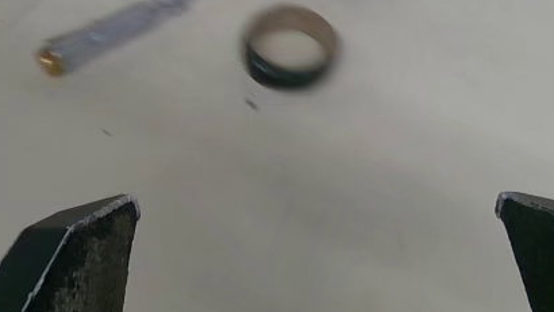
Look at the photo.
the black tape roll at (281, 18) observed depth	25 centimeters
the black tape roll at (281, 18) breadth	4 centimeters
